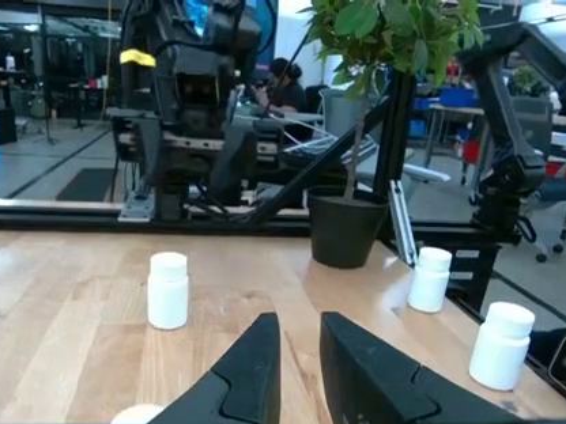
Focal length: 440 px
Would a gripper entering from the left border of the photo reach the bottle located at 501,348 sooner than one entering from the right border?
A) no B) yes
A
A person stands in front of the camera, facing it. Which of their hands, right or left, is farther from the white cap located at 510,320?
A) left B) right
B
